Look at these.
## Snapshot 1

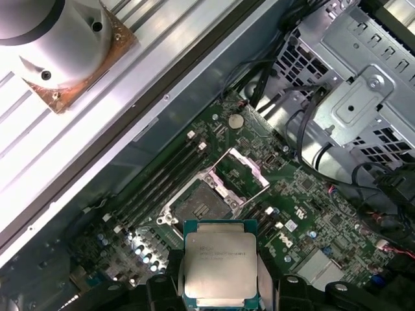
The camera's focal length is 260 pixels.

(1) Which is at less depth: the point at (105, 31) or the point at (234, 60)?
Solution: the point at (234, 60)
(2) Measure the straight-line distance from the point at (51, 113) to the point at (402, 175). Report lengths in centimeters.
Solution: 44.1 centimetres
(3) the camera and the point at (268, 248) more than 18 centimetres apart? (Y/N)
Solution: Y
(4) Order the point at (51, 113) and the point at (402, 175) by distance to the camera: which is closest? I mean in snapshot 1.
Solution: the point at (402, 175)
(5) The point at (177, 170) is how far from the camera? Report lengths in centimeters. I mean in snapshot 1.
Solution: 33.4 centimetres
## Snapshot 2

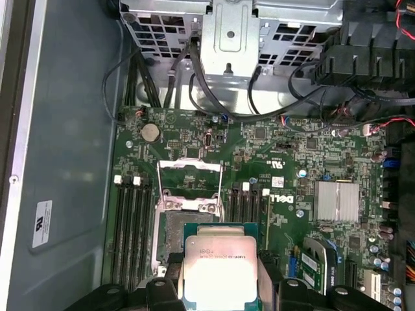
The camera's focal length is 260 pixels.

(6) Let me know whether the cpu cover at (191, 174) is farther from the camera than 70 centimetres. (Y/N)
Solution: N
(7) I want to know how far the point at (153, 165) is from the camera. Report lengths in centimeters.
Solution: 28.8 centimetres
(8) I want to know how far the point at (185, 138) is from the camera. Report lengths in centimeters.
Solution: 29.0 centimetres
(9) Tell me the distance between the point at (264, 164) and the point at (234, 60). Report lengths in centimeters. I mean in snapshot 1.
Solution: 13.7 centimetres
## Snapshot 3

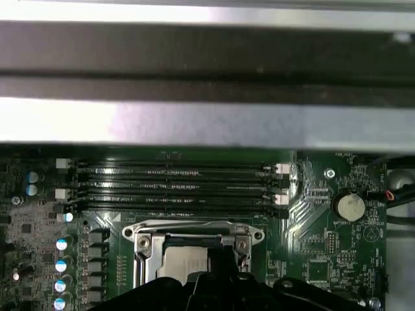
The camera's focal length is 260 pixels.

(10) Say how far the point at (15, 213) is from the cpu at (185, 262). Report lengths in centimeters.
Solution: 12.8 centimetres
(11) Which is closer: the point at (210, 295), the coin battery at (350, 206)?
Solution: the point at (210, 295)
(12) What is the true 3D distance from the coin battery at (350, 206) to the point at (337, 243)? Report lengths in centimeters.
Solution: 3.0 centimetres
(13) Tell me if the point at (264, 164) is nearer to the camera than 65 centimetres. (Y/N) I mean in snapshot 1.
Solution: Y
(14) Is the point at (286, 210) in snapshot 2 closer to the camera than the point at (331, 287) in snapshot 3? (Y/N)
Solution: N
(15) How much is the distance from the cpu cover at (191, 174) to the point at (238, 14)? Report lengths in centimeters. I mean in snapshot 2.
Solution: 16.3 centimetres
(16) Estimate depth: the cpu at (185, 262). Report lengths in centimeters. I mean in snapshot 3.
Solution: 17.9 centimetres
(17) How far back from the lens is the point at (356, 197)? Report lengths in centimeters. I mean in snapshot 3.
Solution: 18.4 centimetres
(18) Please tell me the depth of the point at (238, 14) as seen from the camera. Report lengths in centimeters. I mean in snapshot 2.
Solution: 21.6 centimetres
